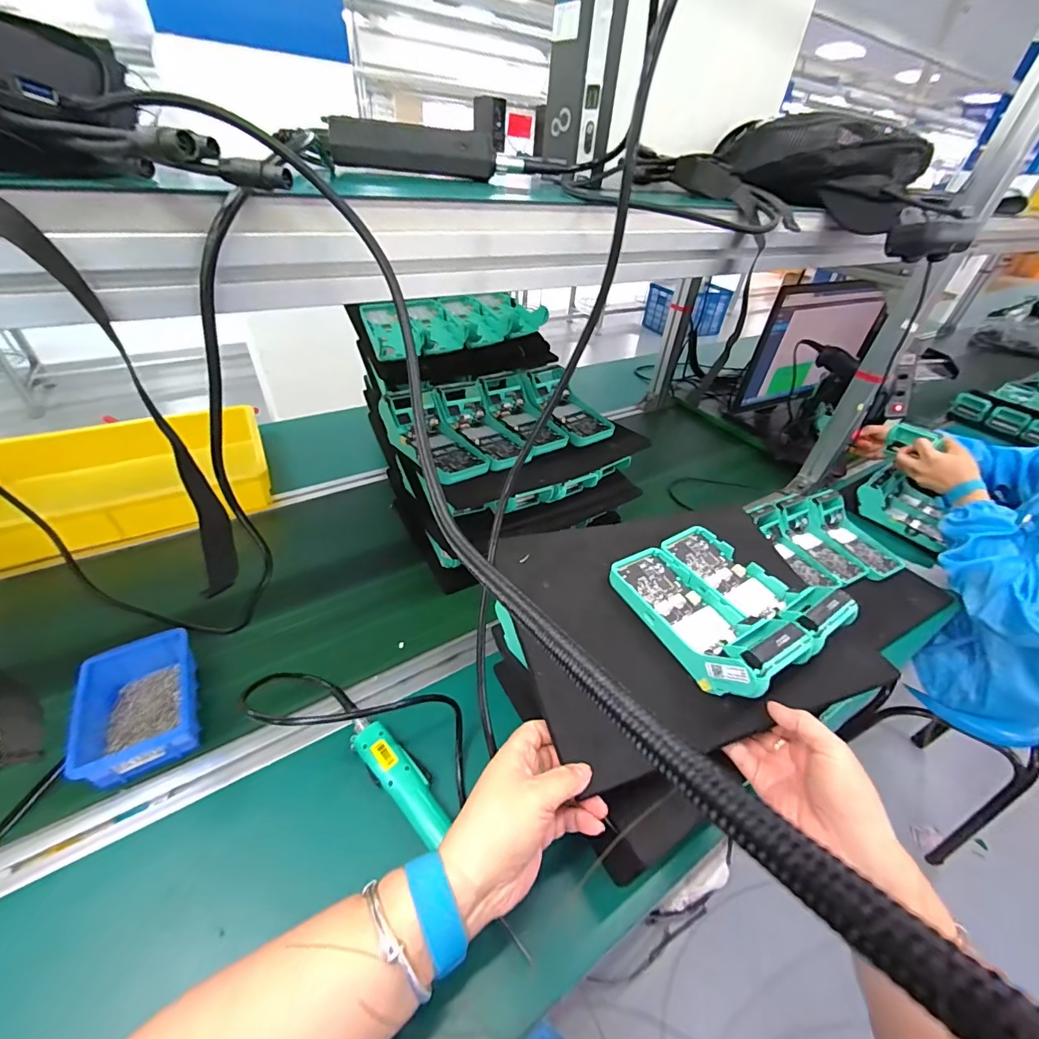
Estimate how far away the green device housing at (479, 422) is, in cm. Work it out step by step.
Edges: (448, 385), (511, 466)
Real span ~ 15.3 cm
Span in the image = sqrt((511 - 448)**2 + (466 - 385)**2) = 103 px
Focal length ~ 440 px
Distance = focal length * real span / span in the image = 440 * 15.3 / 103 = 65.4 cm
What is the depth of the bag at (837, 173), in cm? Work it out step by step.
Edges: (735, 129), (905, 206)
Real span ~ 21.8 cm
Span in the image = sqrt((905 - 735)**2 + (206 - 129)**2) = 187 px
Distance = focal length * real span / span in the image = 440 * 21.8 / 187 = 51.3 cm
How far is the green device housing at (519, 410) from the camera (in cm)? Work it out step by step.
Edges: (490, 376), (549, 452)
Real span ~ 15.2 cm
Span in the image = sqrt((549 - 490)**2 + (452 - 376)**2) = 96 px
Distance = focal length * real span / span in the image = 440 * 15.2 / 96 = 69.7 cm
